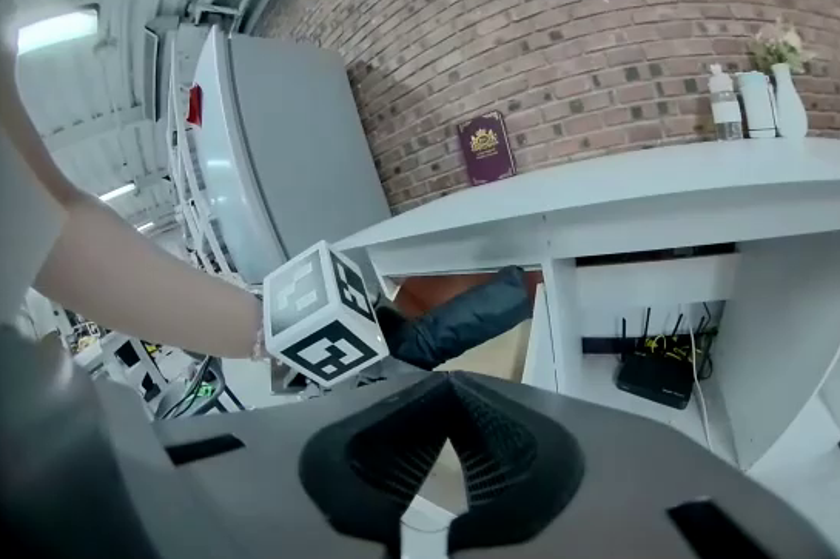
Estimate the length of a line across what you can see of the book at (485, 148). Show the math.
Physical size ≈ 15.0 cm
Endpoints: (463, 154), (507, 143)
Size in the image = sqrt((507 - 463)^2 + (154 - 143)^2) = 45 px
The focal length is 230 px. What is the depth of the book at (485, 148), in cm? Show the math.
Depth = focal length * physical size / size in the image = 230 * 15.0 / 45 = 76.7 cm
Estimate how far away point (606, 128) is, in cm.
57.8
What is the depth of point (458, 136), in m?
0.752
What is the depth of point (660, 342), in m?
0.686
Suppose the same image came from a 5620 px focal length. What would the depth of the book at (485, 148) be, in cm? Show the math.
Depth = focal length * physical size / size in the image = 5620 * 15.0 / 45 = 1873.3 cm
